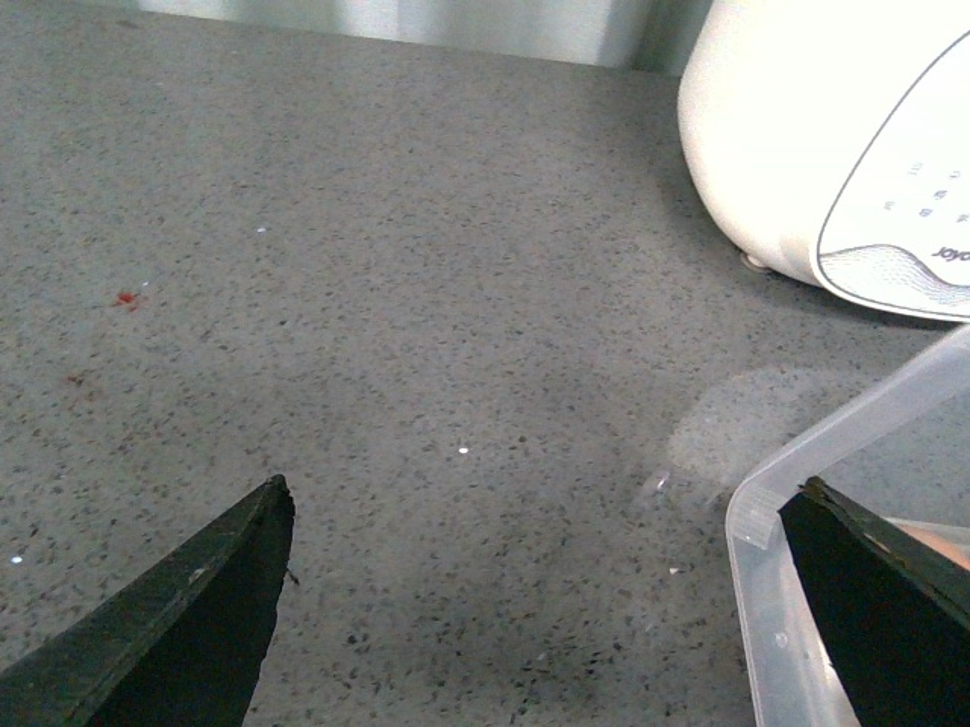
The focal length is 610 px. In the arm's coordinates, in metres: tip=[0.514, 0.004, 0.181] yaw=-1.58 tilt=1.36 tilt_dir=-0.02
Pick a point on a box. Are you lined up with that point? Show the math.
Box: pixel (894, 450)
Going straight down, the gripper lands at: (488, 715)
Gap right in the image ≈ 0.170 m
Gap up in the image ≈ 0.104 m
Image right, in the arm's axes = (cos(yaw), sin(yaw)) = (cos(-1.58), sin(-1.58)) = (-0.009, -1.000)
Image up, in the arm's axes = (-sin(yaw), cos(yaw)) = (1.000, -0.009)
Move = gap right × image right + gap up × image up = 0.170 × (-0.009, -1.000) + 0.104 × (1.000, -0.009) = (0.102, -0.171) m
Goal = tip + move = (0.514, 0.004) + (0.102, -0.171) = (0.616, -0.167) m
Distance to move = √(0.102² + (-0.171)²) = 0.199 m
Lined up (within 0.02 m)? 0.199 ≥ 0.02, so no
